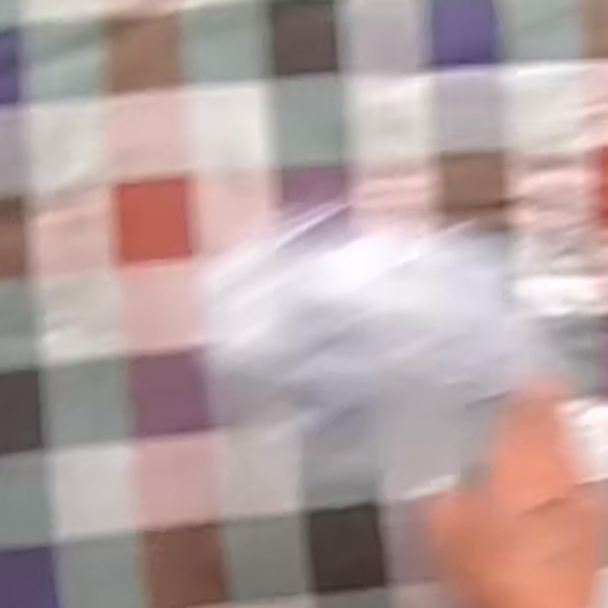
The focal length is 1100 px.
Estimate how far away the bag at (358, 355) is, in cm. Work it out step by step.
Edge pixels: (205, 355), (556, 355)
Physical size ≈ 19.6 cm
Size in pixels = 556 − 205 = 351 px
Depth = focal length × physical size / size in pixels = 1100 × 19.6 / 351 = 61.4 cm
